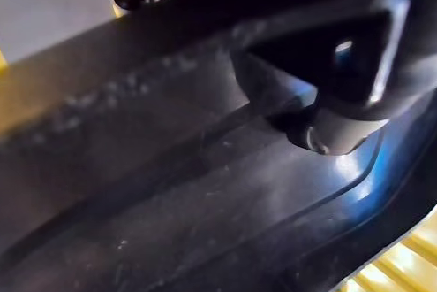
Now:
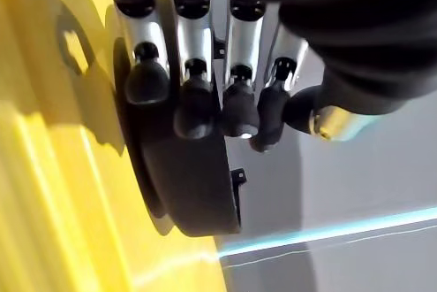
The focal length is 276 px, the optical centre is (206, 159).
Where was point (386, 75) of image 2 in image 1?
on the gripper
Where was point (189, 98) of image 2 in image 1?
moved
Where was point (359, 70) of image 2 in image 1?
on the gripper
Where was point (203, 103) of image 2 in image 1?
moved
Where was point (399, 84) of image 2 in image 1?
on the gripper
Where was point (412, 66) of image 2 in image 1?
on the gripper
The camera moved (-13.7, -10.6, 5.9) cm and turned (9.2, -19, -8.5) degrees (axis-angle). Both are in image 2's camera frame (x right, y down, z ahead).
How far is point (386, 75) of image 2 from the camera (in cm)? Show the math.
Match in image 1: it moves with the camera, so can't triangulate
Depth ≈ 6.7 cm
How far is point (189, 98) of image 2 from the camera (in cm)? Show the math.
Match in image 1: it moved, so can't triangulate
Depth ≈ 11.2 cm
